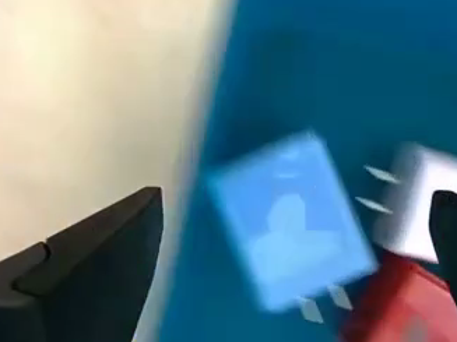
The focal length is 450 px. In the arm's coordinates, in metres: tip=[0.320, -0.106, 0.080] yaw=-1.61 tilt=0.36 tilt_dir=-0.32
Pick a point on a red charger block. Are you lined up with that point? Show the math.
Red charger block: at (405, 335)
Spot straight below the gripper: (265, 181)
Gap right in the image ≈ 0.057 m
Gap up in the image ≈ -0.063 m
Image right, in the arm's axes = (cos(yaw), sin(yaw)) = (cos(-1.61), sin(-1.61)) = (-0.039, -0.999)
Image up, in the arm's axes = (-sin(yaw), cos(yaw)) = (0.999, -0.039)
Move = gap right × image right + gap up × image up = 0.057 × (-0.039, -0.999) + (-0.063) × (0.999, -0.039) = (-0.065, -0.054) m
New position = tip + move = (0.320, -0.106) + (-0.065, -0.054) = (0.255, -0.160) m
Distance to move = √((-0.065)² + (-0.054)²) = 0.085 m
Lined up (within 0.02 m)? 0.085 ≥ 0.02, so no
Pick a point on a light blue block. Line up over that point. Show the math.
Light blue block: at (299, 243)
Spot straight below the gripper: (265, 181)
Gap right in the image ≈ 0.013 m
Gap up in the image ≈ -0.024 m
Image right, in the arm's axes = (cos(yaw), sin(yaw)) = (cos(-1.61), sin(-1.61)) = (-0.039, -0.999)
Image up, in the arm's axes = (-sin(yaw), cos(yaw)) = (0.999, -0.039)
Move = gap right × image right + gap up × image up = 0.013 × (-0.039, -0.999) + (-0.024) × (0.999, -0.039) = (-0.024, -0.012) m
New position = tip + move = (0.320, -0.106) + (-0.024, -0.012) = (0.296, -0.118) m
Distance to move = √((-0.024)² + (-0.012)²) = 0.027 m
Lined up before moving (within 0.02 m)? 0.027 ≥ 0.02, so no
